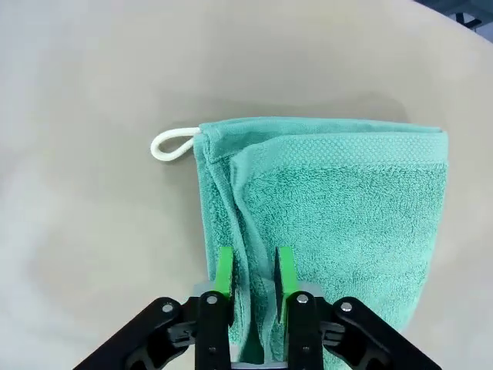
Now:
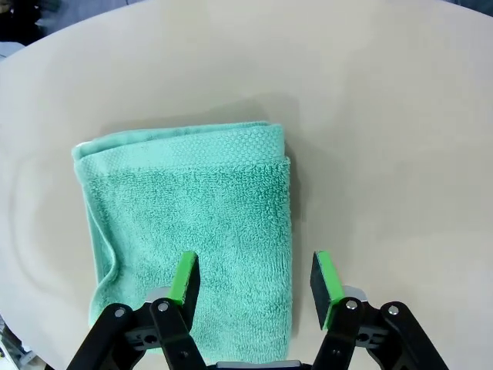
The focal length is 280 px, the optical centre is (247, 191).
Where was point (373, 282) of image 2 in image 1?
[453, 244]
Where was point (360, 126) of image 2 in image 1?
[459, 131]
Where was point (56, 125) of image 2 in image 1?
[99, 103]
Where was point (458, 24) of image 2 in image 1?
out of view
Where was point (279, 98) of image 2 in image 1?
[417, 103]
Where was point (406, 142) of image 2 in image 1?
[478, 143]
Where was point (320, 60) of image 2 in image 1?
[441, 78]
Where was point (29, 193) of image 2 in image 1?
[27, 212]
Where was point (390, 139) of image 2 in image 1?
[472, 141]
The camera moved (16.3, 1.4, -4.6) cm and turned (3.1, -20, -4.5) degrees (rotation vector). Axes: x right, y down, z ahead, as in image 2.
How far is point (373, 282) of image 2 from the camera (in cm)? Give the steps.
Same point in image 1: (453, 244)
Lens distortion: too large to triangulate
Estimated depth: about 17.6 cm
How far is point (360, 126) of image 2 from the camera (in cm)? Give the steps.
Same point in image 1: (459, 131)
Lens distortion: too large to triangulate
Estimated depth: about 15.8 cm
